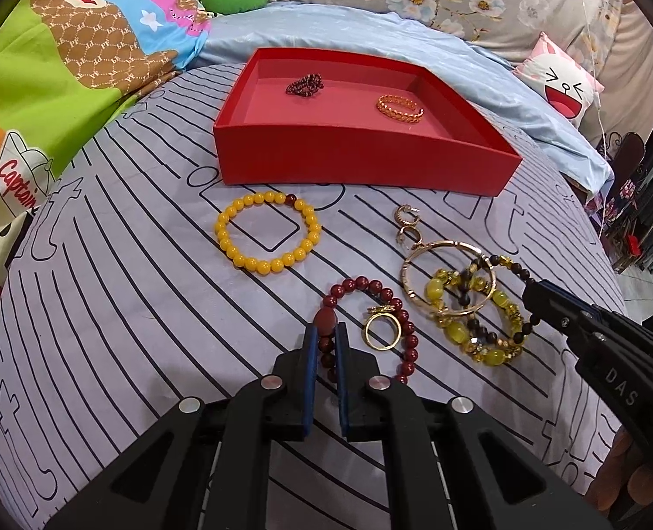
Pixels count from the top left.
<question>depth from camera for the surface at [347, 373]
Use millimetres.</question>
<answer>Somewhere near 83 millimetres.</answer>
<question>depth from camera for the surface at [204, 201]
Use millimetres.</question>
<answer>Somewhere near 171 millimetres.</answer>
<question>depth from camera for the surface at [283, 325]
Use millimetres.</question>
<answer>Somewhere near 135 millimetres.</answer>
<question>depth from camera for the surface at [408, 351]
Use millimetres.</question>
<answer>Somewhere near 133 millimetres.</answer>
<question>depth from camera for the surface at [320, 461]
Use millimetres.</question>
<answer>Somewhere near 100 millimetres.</answer>
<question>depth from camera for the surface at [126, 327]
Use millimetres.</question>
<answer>Somewhere near 119 millimetres.</answer>
